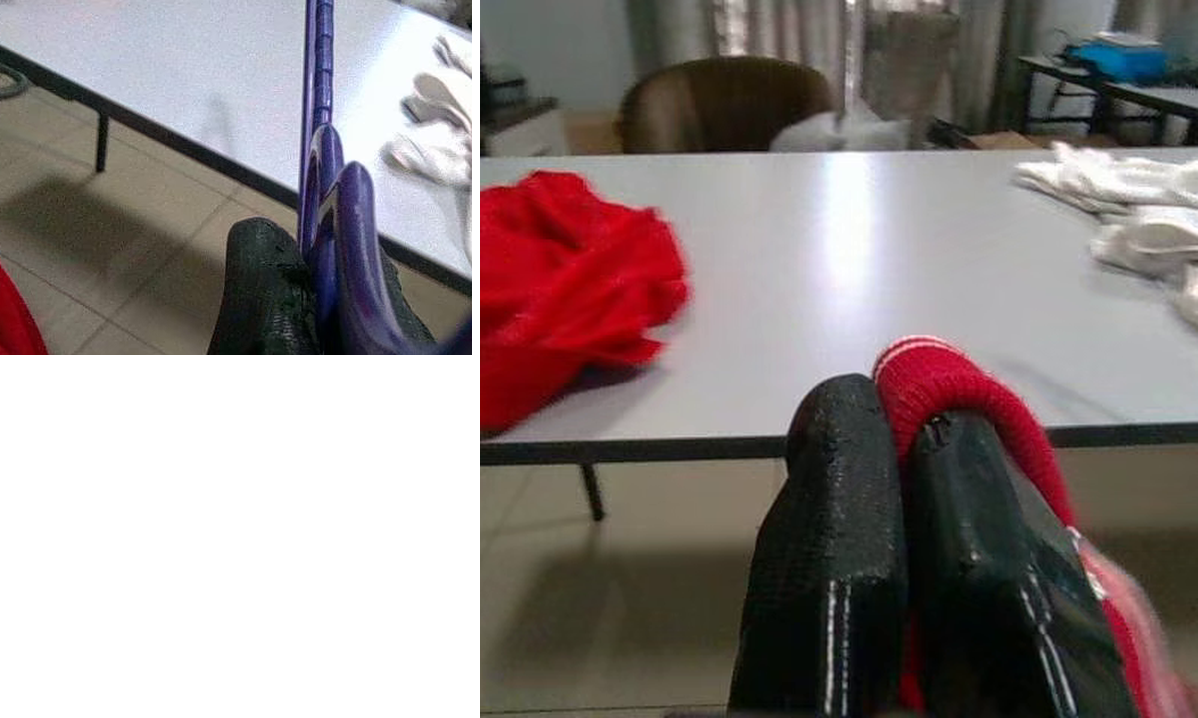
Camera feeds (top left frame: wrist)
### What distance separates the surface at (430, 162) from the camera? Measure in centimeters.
About 35.6 cm.

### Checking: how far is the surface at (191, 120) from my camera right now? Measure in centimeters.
35.3 cm or so.

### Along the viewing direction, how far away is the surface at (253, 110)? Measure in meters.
Roughly 0.385 m.

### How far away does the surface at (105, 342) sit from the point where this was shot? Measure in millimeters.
It's 945 mm away.

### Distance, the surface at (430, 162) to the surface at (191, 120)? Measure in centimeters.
I'd say 18.9 cm.

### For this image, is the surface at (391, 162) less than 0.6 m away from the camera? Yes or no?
yes

